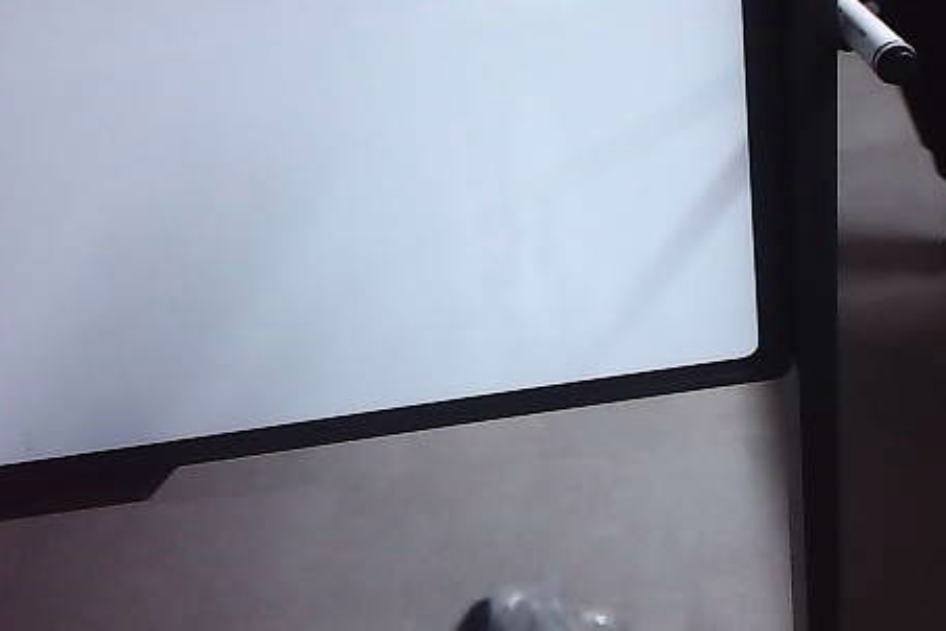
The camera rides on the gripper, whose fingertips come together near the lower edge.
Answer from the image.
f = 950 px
To bring the tool in line with the marker pen at pixel (876, 34), nudge it right.
The marker pen at pixel (876, 34) lies ahead of the gripper tips, along the gripper axis, by 298 millimetres.
